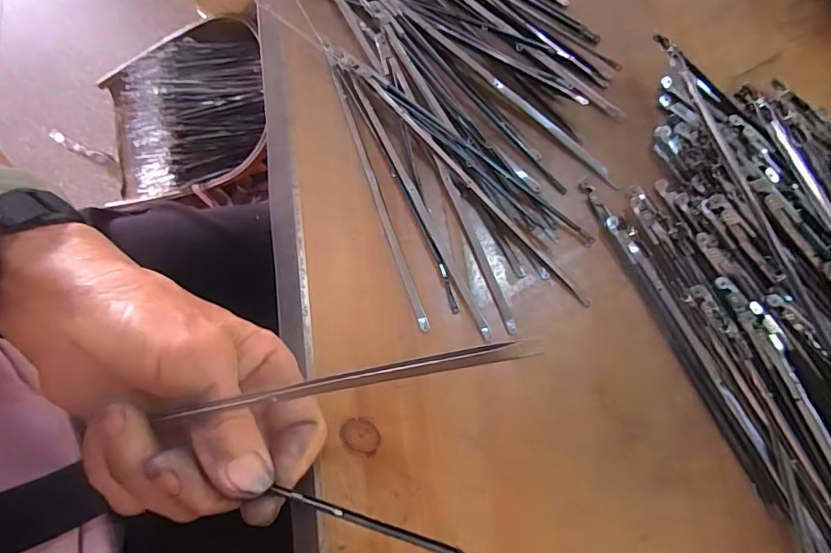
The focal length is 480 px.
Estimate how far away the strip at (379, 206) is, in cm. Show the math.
Edges: (325, 52), (426, 334)
Actual size: about 17.2 cm
Size in the image = sqrt((426 - 325)^2 + (334 - 52)^2) = 300 px
Depth = focal length * actual size / size in the image = 480 * 17.2 / 300 = 27.5 cm
